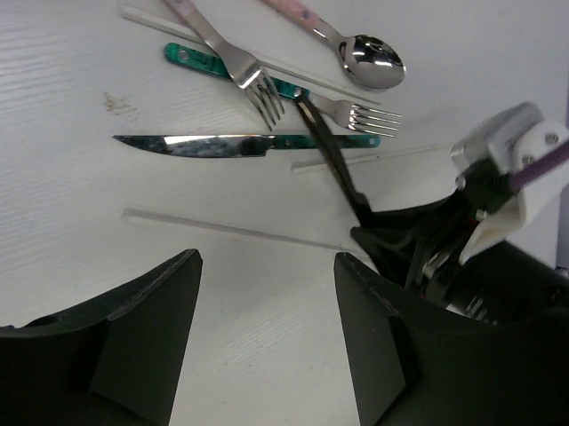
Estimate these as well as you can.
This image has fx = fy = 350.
- What's the camera's distance to point (258, 378)? Reply in plain English.
- Point (258, 378) is at a depth of 331 mm.
- How far is point (183, 125) from me, looking through this camera? Reply in plain English.
- The distance between the lens and point (183, 125) is 248 mm.
- Determine whether point (332, 136) is positioned at a distance of less than 600 mm from the camera. Return a boolean.
- true
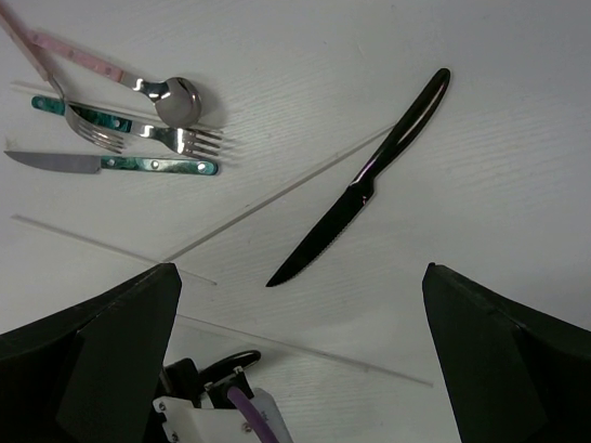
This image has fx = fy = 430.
- What's the camera's distance to point (414, 326)? Reply in plain English.
- Point (414, 326) is at a depth of 329 mm.
- How far is point (539, 113) from me, looking through this camera? Reply in plain English.
- The distance between the lens and point (539, 113) is 291 mm.
- Determine whether point (102, 164) is positioned at a distance of less than 230 mm from the camera. Return a boolean.
- false
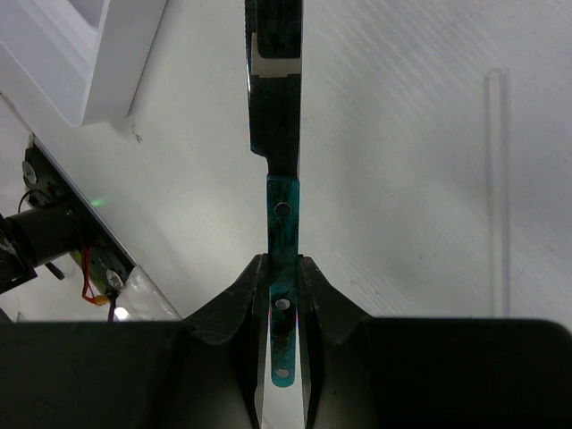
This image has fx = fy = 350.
- What's the camera's distance to point (544, 101)? Reply in plain English.
- Point (544, 101) is at a depth of 149 mm.
- How far is point (493, 154) from me, looking through this camera? Reply in plain English.
- The distance between the lens and point (493, 154) is 167 mm.
- Determine whether point (364, 271) is positioned at a distance of less than 550 mm from the camera. Return a boolean.
- true
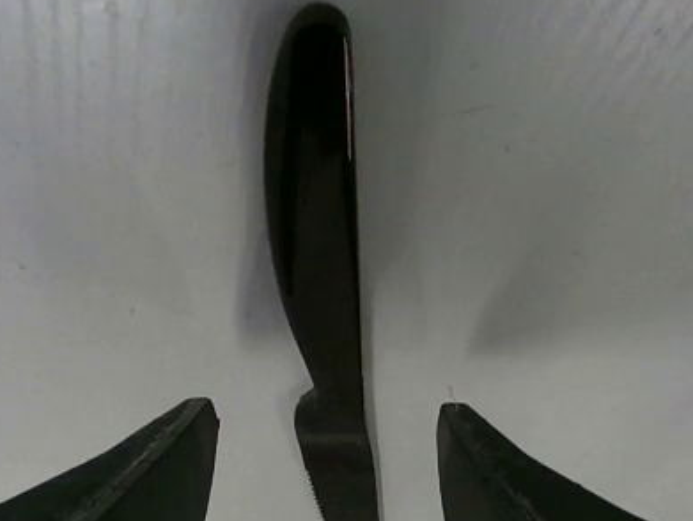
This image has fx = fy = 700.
- What's the camera's distance to point (546, 211)? Reply in plain English.
- Point (546, 211) is at a depth of 131 mm.
- How far is point (601, 15) from me, looking through this camera? Reply in plain English.
- The distance between the lens and point (601, 15) is 105 mm.
- Determine whether point (637, 229) is positioned at a distance of less than 70 mm from the camera. Return a boolean.
- false
